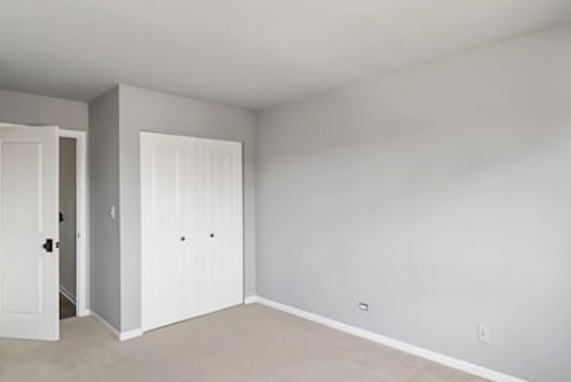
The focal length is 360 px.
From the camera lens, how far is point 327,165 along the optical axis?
3.86 metres

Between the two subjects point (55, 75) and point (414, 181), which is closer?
point (414, 181)

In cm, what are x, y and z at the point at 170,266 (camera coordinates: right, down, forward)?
(-122, 84, 414)

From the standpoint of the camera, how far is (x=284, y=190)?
441 cm

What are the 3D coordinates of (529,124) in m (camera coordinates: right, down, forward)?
(1.73, -0.47, 2.34)

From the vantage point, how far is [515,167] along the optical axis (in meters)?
2.40

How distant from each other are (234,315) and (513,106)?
3579mm

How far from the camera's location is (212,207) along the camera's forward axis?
4.48 meters

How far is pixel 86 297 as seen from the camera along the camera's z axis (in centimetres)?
458

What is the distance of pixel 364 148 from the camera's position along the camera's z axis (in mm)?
3477

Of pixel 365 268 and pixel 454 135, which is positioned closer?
pixel 454 135

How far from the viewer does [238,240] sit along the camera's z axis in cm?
472

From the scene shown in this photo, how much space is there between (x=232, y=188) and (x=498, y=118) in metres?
3.13

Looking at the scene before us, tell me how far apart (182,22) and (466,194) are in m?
2.37

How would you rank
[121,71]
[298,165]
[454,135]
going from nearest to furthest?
[454,135] → [121,71] → [298,165]

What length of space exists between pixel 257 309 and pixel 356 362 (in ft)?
5.94

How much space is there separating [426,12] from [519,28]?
71 centimetres

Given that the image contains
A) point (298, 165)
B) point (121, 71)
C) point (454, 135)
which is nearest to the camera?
point (454, 135)

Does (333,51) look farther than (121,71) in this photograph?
No

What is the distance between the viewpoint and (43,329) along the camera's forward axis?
383cm

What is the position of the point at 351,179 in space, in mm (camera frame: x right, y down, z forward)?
(709, -113, 3594)

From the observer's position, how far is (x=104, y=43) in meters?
2.81

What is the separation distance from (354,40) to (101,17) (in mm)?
1656
